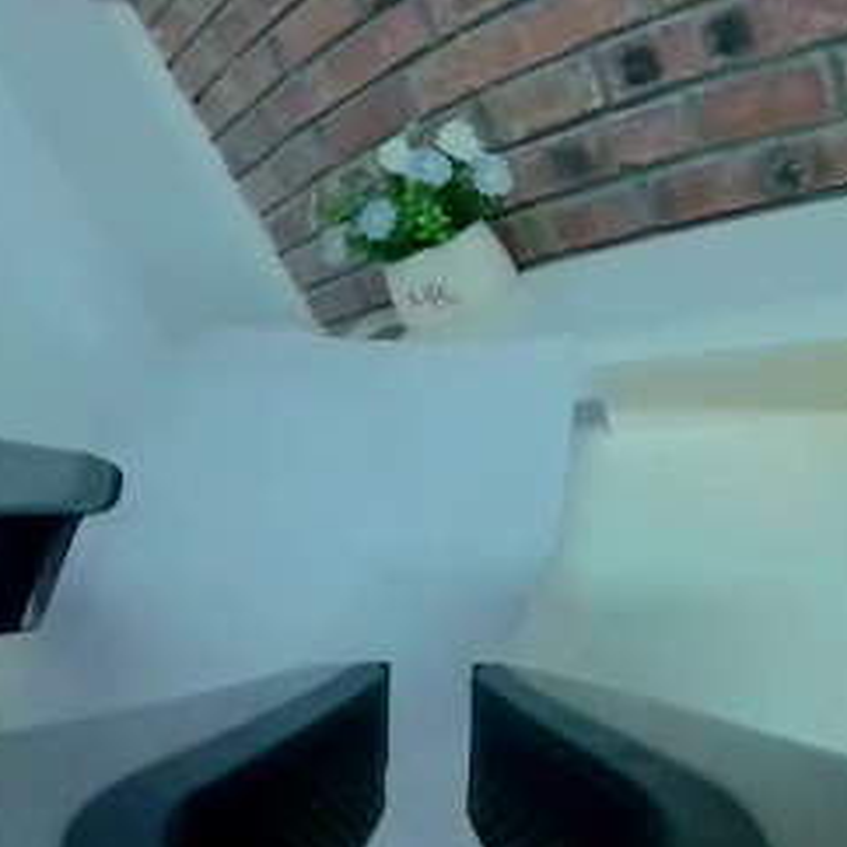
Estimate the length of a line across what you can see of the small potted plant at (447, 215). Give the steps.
Actual span: about 15.9 cm
Edge pixels: (389, 285), (499, 154)
Span in the image = sqrt((499 - 389)^2 + (285 - 154)^2) = 171 px
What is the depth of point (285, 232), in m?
0.667
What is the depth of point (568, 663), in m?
0.176
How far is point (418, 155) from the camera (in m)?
0.407
